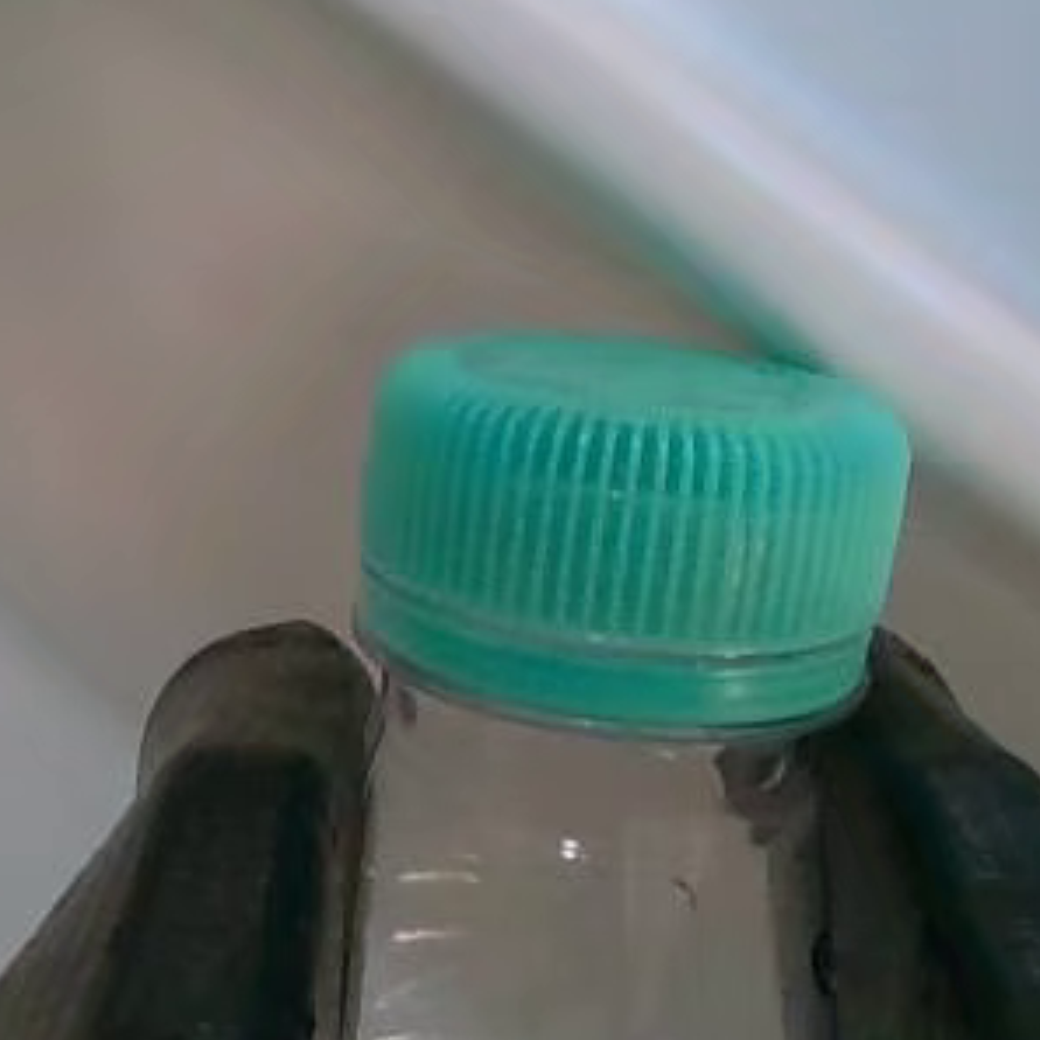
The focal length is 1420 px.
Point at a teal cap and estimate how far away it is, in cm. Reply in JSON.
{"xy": [628, 534], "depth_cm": 7.3}
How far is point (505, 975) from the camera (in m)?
0.09
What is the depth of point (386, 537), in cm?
8.1
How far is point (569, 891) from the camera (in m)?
0.09
